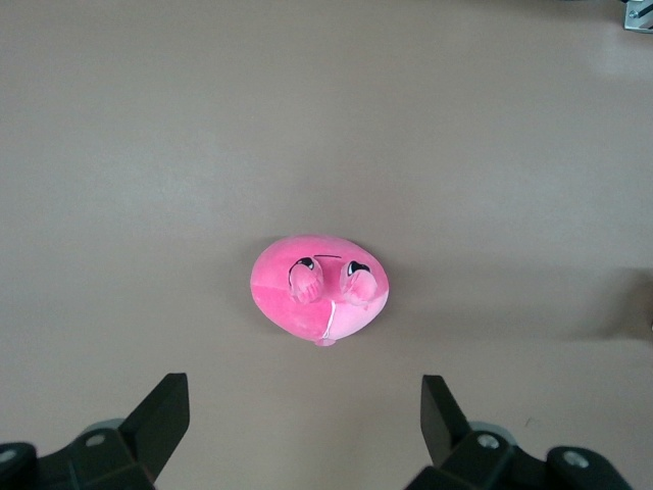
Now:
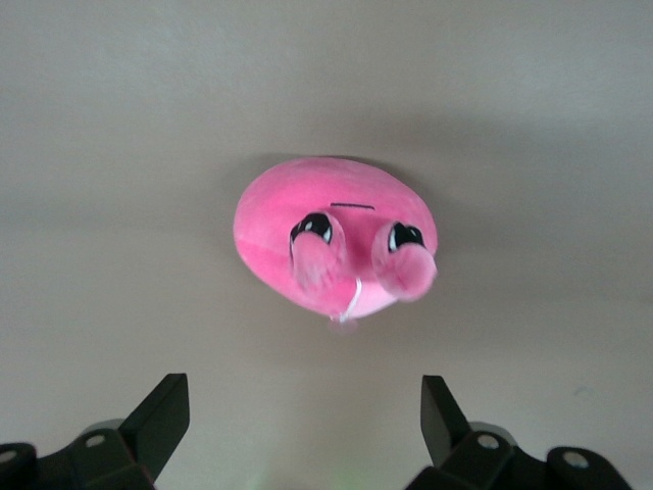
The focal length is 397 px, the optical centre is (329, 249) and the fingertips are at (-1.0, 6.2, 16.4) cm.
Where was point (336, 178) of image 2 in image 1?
[317, 241]
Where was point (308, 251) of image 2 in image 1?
[299, 273]
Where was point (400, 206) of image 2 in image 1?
[358, 257]
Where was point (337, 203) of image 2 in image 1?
[318, 255]
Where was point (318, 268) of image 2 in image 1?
[305, 282]
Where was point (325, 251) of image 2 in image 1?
[310, 273]
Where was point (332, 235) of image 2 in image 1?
[313, 267]
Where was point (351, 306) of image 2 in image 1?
[329, 323]
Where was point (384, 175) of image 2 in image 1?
[349, 242]
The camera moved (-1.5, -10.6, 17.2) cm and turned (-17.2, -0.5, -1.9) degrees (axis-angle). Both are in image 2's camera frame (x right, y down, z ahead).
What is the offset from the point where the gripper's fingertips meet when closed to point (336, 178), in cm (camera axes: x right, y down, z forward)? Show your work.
Same point in image 1: (317, 241)
Lens distortion: small
Without the rotation = (317, 241) rotated by (17.2, 0.5, 1.9) degrees = (322, 117)
Shift in y = 117 - 178 = -61 px
Pixels from centre = 117 - 249 = -132 px
Depth = (focal length * move down - pixels from centre * move ahead) / shift = (397 * (-10.6) - (-132) * 17.2) / (-61) = (-4208.2 - (-2270.4)) / (-61) = -1937.8 / (-61) = 31.8 cm
Right of the camera = (x - centre x) * depth / focal length = (336 - 329) * 31.8 / 397 = 0.6 cm
Down from the camera = (y - centre y) * depth / focal length = (178 - 249) * 31.8 / 397 = -5.7 cm
From the fingertips = (right, down, depth) - fingertips = (0.6, -5.7, 31.8) - (-1.0, 6.2, 16.4) = (1.6, -11.9, 15.4) cm
Would closing now pinch that exact spot? no
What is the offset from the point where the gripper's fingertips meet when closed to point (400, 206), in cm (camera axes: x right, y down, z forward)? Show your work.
Same point in image 1: (358, 257)
Lens distortion: small
Without the rotation = (358, 257) rotated by (17.2, 0.5, 1.9) degrees = (364, 136)
Shift in y = 136 - 206 = -70 px
Pixels from centre = 136 - 249 = -113 px
Depth = (focal length * move down - pixels from centre * move ahead) / shift = (397 * (-10.6) - (-113) * 17.2) / (-70) = (-4208.2 - (-1943.6)) / (-70) = -2264.6 / (-70) = 32.4 cm
Right of the camera = (x - centre x) * depth / focal length = (400 - 329) * 32.4 / 397 = 5.8 cm
Down from the camera = (y - centre y) * depth / focal length = (206 - 249) * 32.4 / 397 = -3.5 cm
From the fingertips = (right, down, depth) - fingertips = (5.8, -3.5, 32.4) - (-1.0, 6.2, 16.4) = (6.8, -9.7, 16.0) cm
Would closing now pinch that exact spot? no
